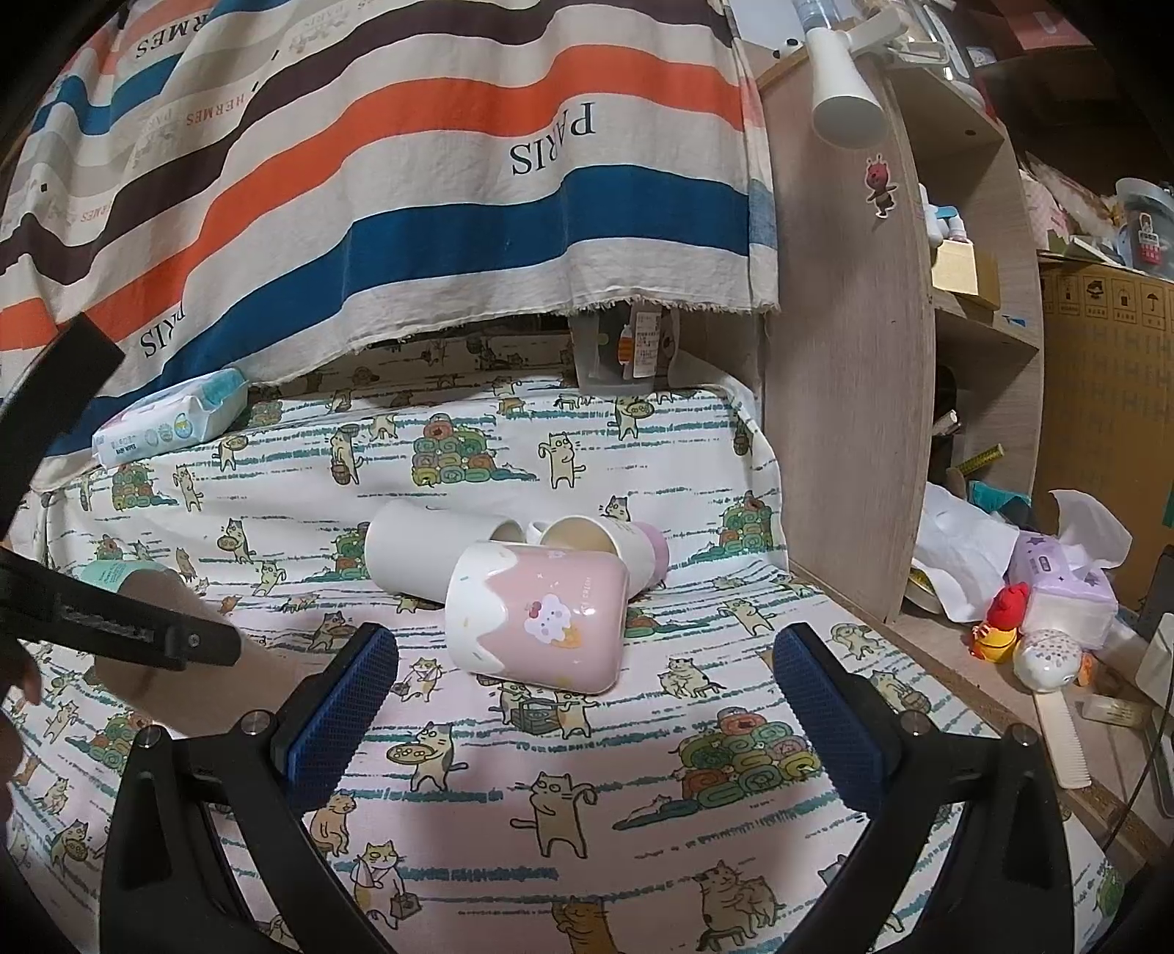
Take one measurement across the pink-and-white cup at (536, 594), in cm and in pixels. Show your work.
Physical size ≈ 7.7 cm
Edges: (528, 683), (541, 546)
Size in the image = √((541 − 528)² + (683 − 546)²) = 138 px
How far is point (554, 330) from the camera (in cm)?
53.4
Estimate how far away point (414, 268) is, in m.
0.315
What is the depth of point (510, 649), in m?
0.223
